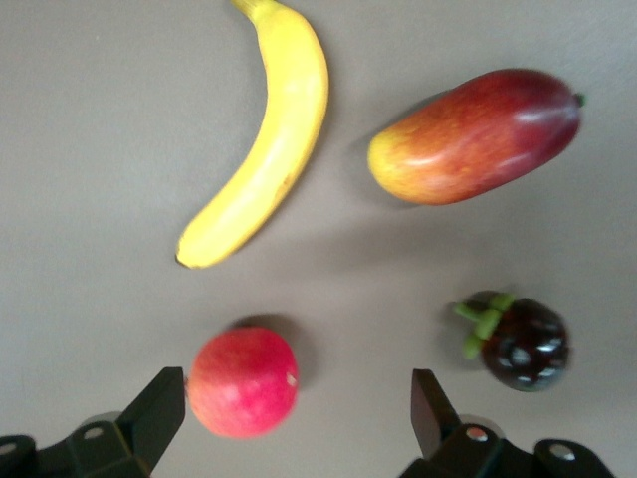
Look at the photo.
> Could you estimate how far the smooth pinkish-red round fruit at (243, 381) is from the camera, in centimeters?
about 25.1 cm
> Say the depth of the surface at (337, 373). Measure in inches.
about 12.5 in
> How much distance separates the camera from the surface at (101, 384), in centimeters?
about 34.0 cm
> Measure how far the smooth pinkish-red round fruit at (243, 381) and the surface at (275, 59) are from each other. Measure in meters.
about 0.203 m
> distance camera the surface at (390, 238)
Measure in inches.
about 11.2 in
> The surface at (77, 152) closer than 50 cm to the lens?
yes
